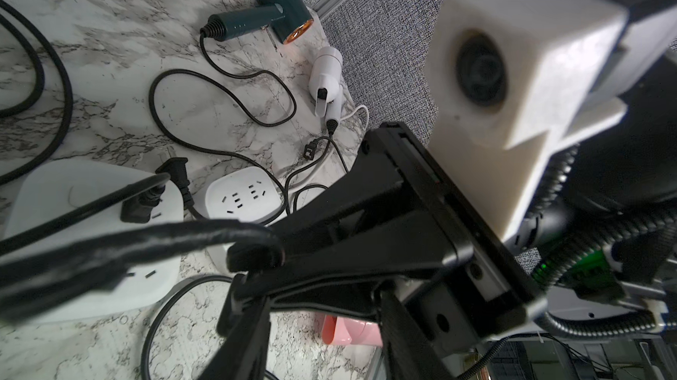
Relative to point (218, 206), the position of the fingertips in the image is lower.
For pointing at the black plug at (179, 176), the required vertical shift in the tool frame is down.
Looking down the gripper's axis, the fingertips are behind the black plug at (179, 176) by 141 mm.
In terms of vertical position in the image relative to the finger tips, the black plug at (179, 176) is further up.
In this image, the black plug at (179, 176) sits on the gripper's left.
